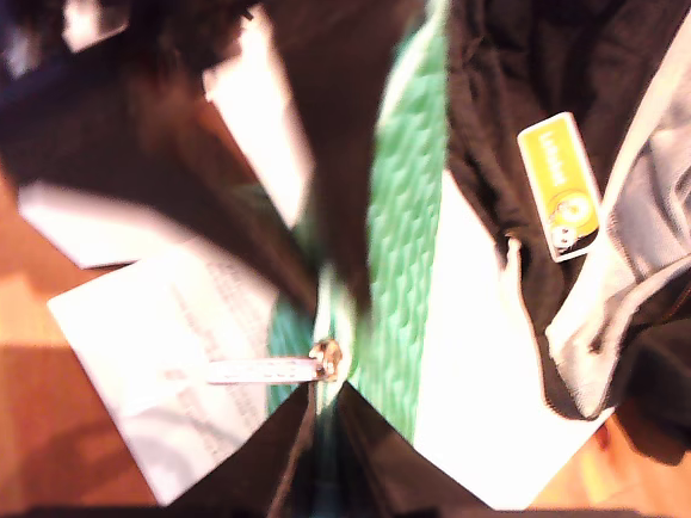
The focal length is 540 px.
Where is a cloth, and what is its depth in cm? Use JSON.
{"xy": [524, 68], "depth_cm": 40.9}
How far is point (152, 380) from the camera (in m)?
0.237
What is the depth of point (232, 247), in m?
0.122
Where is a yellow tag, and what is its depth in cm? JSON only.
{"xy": [561, 186], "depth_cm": 36.8}
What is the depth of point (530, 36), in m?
0.401
